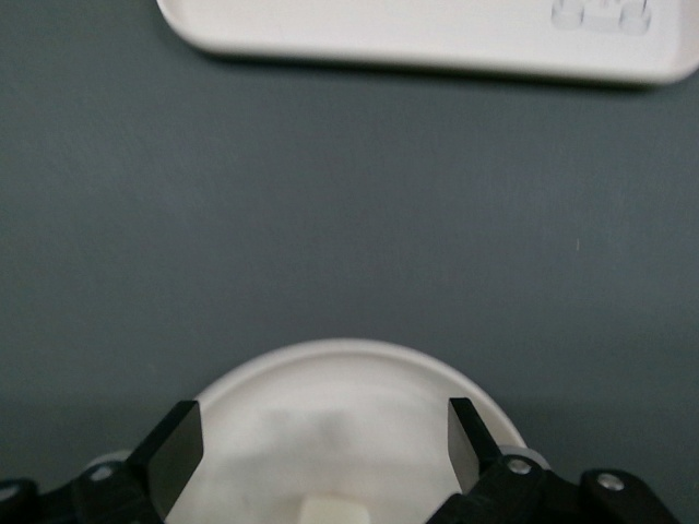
**If you stretched a string from the round plate at (350, 377) straight to the spot at pixel (164, 54), how long would it be (cm)? Answer in JSON.**
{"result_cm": 19.9}

**Guess how far the round plate at (350, 377) is from the lens. In cm, please. Answer in JSON.**
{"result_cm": 21.8}

**How far from the camera would you say the bun at (331, 507) is (cm)? Answer in JSON.**
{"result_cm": 21.3}

**the depth at the spot at pixel (144, 45) (cm)? Answer in JSON.**
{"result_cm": 22.6}

**The spot at pixel (11, 371): less than 9cm from camera? Answer in JSON.**
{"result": false}

